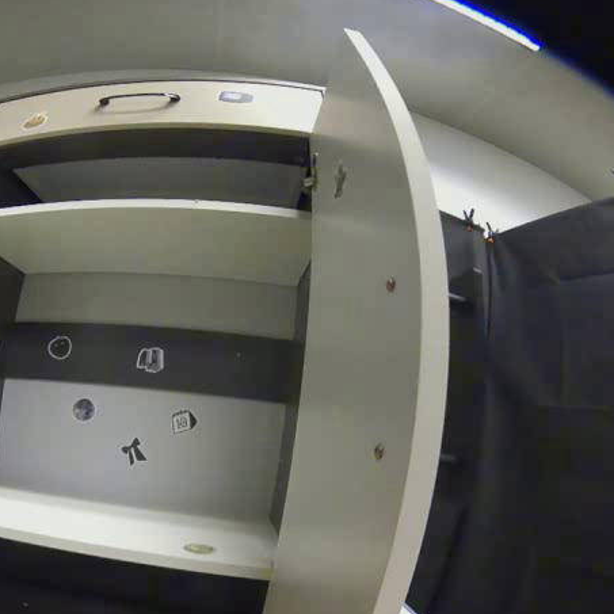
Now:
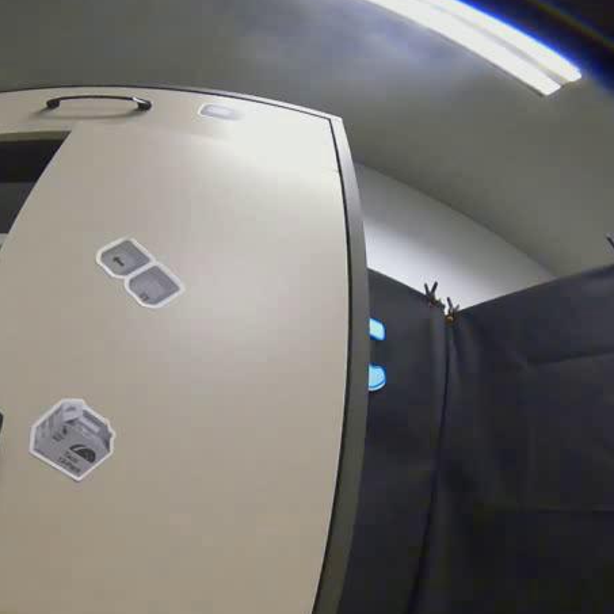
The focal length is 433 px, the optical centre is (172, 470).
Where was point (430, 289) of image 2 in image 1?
[468, 215]
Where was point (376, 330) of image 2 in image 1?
hidden
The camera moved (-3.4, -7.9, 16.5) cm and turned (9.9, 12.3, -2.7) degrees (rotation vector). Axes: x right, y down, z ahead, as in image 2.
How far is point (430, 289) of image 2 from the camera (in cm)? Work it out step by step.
Match in image 1: (468, 215)
Lens distortion: too large to triangulate
Depth by eye ≈ 106.5 cm
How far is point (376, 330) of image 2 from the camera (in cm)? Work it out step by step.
Match in image 1: hidden, so can't triangulate
Depth by eye ≈ 96.3 cm
